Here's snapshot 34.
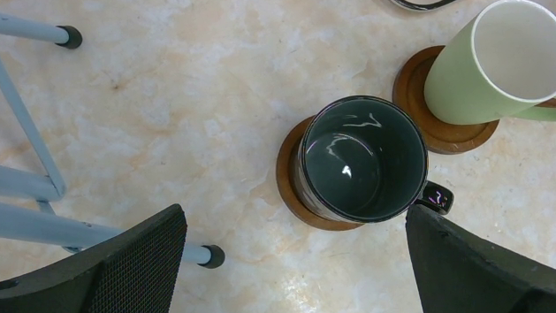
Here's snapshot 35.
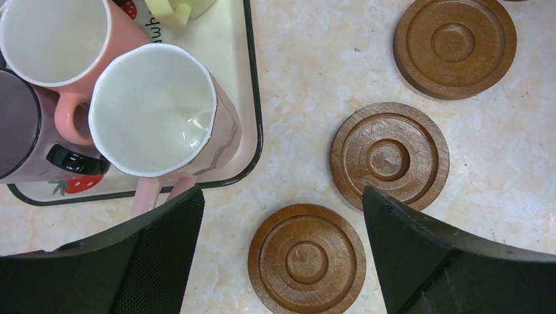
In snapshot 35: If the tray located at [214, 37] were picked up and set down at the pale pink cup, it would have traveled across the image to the left.
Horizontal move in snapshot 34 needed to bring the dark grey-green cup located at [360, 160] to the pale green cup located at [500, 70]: right.
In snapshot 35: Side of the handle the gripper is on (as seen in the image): right
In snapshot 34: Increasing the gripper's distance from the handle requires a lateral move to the left.
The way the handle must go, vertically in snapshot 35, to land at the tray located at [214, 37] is up.
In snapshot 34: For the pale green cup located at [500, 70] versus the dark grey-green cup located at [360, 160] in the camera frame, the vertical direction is up.
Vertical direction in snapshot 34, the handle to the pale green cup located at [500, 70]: up.
